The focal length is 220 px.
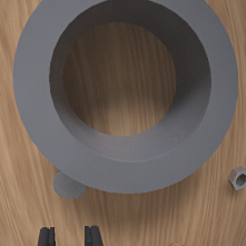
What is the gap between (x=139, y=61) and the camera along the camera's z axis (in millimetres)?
144

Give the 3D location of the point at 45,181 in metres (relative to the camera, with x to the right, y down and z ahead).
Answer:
(-0.056, 0.043, 0.152)

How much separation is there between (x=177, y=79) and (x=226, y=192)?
0.339 ft

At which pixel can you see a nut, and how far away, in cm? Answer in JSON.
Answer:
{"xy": [241, 179], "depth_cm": 17.1}

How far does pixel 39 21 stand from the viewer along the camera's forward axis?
8.8cm

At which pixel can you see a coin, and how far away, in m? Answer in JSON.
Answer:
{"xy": [68, 186], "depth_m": 0.153}

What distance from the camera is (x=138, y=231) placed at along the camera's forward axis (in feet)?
0.563

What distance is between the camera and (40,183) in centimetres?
15.2

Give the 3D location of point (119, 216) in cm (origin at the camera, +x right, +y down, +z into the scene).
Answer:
(0.0, 7.3, 16.6)

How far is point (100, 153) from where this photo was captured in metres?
0.106

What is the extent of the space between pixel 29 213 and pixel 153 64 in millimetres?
145

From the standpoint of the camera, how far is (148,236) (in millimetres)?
174

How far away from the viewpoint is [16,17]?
0.127 metres

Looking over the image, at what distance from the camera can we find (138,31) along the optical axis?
0.461ft
